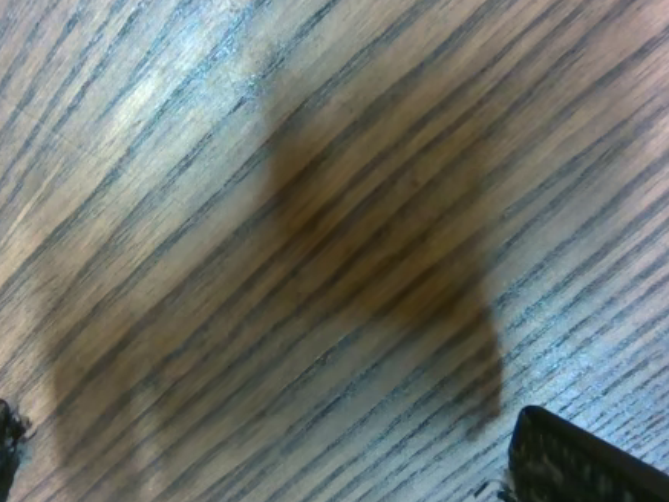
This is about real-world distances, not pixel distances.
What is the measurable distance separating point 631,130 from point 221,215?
0.075 metres

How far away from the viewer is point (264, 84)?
8.9 centimetres

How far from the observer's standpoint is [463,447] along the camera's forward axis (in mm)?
111

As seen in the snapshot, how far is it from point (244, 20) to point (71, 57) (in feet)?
0.110

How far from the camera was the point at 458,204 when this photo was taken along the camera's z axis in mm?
96

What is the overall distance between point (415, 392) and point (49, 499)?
0.305 feet

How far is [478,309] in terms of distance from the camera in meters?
0.102

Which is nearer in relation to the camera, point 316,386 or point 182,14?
point 182,14

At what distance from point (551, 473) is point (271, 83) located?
8.3 cm

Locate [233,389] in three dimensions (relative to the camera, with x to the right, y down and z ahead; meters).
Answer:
(-0.022, 0.030, 0.106)

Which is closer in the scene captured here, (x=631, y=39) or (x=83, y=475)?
(x=631, y=39)

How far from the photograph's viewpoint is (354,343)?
0.340 feet

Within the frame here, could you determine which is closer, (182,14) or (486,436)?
(182,14)

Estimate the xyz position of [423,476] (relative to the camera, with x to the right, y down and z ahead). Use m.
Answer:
(0.019, 0.050, 0.113)

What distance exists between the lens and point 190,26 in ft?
0.283

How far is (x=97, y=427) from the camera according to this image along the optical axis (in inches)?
4.29

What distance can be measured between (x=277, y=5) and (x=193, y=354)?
7.1 cm

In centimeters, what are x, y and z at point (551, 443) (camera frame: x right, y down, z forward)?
(3.6, 3.2, 8.8)

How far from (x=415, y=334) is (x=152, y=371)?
0.057 metres

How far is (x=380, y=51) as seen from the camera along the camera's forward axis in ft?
0.289

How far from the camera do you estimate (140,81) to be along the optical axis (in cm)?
8.8
